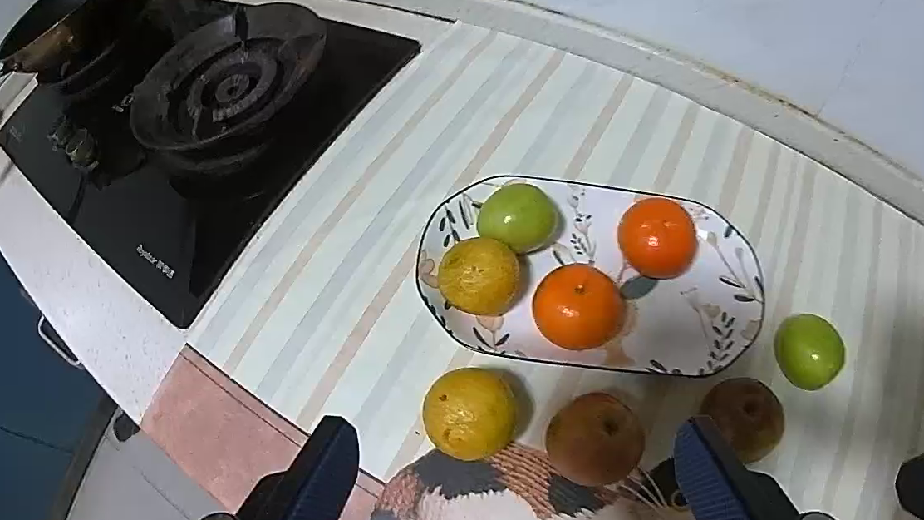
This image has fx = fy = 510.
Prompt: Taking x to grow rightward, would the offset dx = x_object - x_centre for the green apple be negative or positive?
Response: Positive

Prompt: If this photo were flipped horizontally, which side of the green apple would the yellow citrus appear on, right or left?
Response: Right

